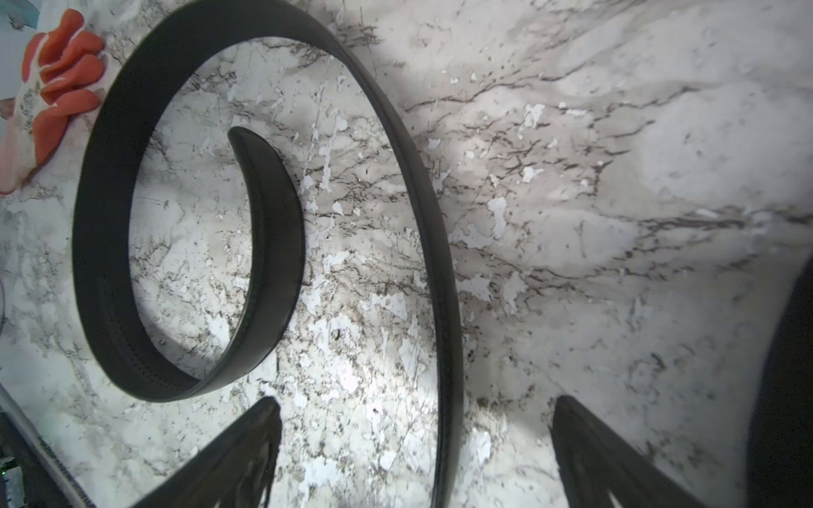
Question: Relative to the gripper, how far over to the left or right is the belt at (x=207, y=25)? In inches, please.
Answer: Should be 5.8 inches to the left.

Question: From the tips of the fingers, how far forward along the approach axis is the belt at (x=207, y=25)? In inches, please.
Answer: Approx. 7.3 inches.

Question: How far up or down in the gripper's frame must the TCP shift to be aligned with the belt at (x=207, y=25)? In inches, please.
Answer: Go 5.2 inches up.

